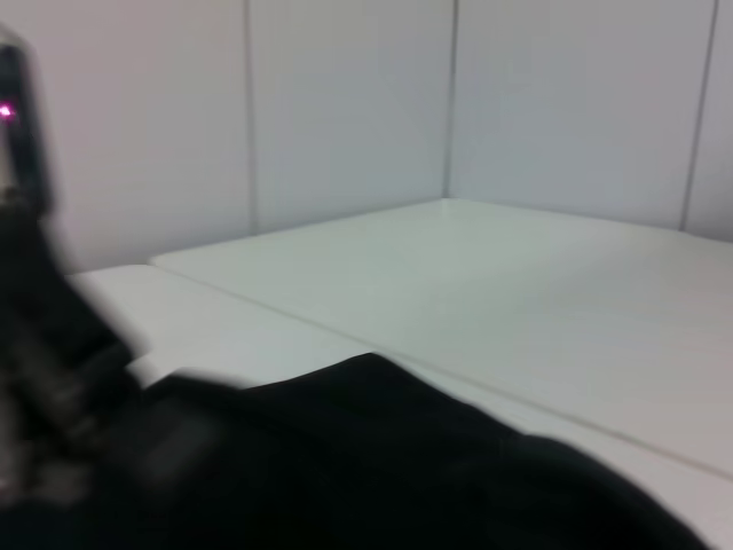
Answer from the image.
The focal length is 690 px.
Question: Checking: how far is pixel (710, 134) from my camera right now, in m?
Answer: Approximately 0.923 m.

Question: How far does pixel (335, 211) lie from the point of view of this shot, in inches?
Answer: It's roughly 39.7 in from the lens.

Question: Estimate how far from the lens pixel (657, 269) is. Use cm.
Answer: Maybe 78.8 cm.

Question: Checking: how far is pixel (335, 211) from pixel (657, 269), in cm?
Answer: It's about 44.5 cm.

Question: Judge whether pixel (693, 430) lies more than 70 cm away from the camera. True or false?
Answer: false

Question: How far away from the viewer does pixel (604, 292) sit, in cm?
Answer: I'd say 69.6 cm.

